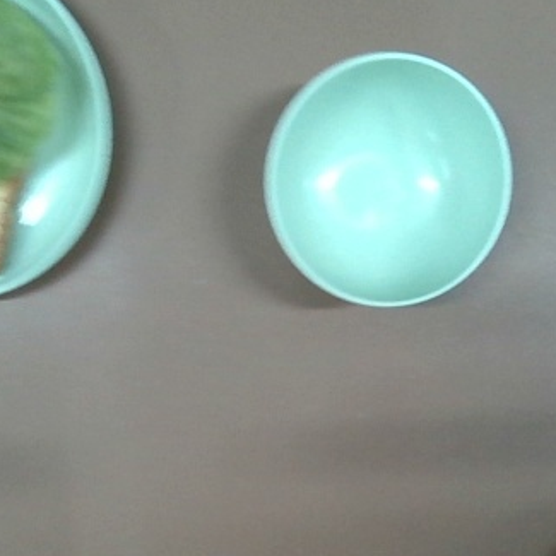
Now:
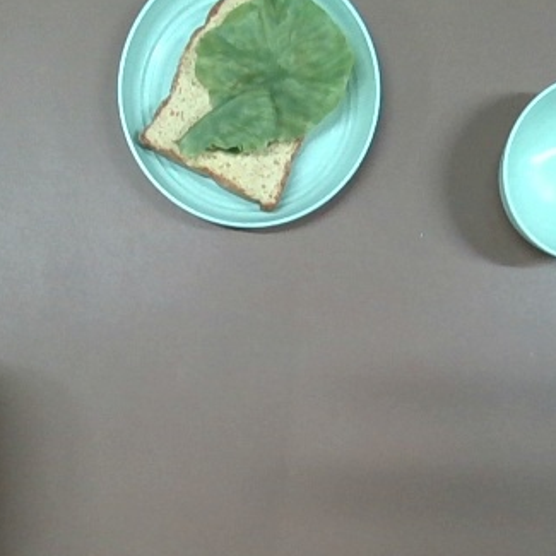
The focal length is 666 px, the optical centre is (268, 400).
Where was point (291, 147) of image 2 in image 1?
[3, 191]
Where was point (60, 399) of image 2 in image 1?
out of view
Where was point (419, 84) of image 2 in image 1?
[170, 88]
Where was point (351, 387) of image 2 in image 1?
[140, 482]
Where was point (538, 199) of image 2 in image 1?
[340, 222]
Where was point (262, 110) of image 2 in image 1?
out of view
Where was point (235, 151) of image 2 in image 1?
out of view
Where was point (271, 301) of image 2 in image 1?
[20, 387]
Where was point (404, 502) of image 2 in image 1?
out of view
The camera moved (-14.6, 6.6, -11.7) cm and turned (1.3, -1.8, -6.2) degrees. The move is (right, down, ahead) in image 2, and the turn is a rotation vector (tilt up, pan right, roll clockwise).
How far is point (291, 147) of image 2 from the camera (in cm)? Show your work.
In image 1: (3, 191)
Lens distortion: small
With the camera's turn undone = (3, 191) rotated by (-1.3, 1.8, 6.2) degrees = (51, 184)
Parallax in x = 51 - 291 = -240 px
Pixels from centre = 51 - 268 = -217 px
Depth = (focal length × move right - pixels from centre × move ahead) / parallax = (666 × (-14.6) - (-217) × (-11.7)) / (-240) = (-9723.6 - 2538.9) / (-240) = -12262.5 / (-240) = 51.1 cm
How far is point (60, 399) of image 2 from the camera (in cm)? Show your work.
In image 1: out of view, so can't triangulate
Estimated depth ≈ 55.4 cm
